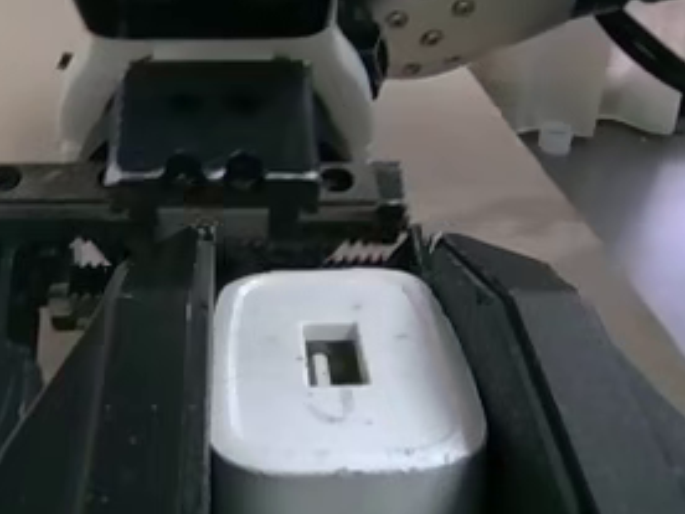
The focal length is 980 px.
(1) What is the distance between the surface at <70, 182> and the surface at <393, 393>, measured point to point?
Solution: 113 millimeters
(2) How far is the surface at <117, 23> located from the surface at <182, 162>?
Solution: 27 millimeters
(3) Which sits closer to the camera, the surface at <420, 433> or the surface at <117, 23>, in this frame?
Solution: the surface at <420, 433>
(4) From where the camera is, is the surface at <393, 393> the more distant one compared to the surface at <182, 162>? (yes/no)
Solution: no
